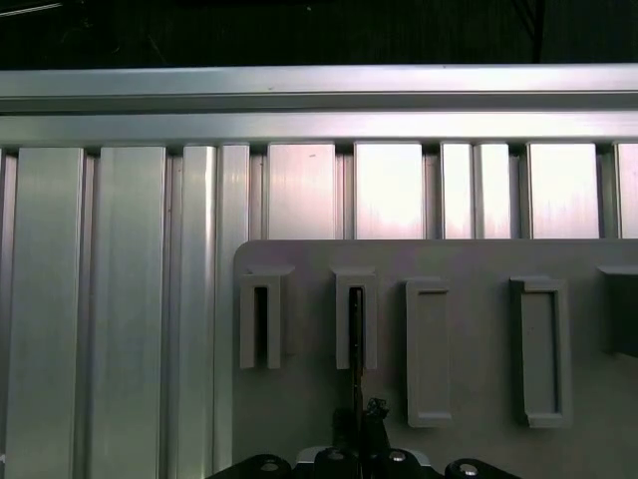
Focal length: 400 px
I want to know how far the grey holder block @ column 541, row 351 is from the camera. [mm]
Roughly 160 mm.
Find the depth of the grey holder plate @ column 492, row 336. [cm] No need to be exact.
Approximately 17 cm.
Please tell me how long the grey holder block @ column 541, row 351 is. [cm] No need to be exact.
close to 6 cm
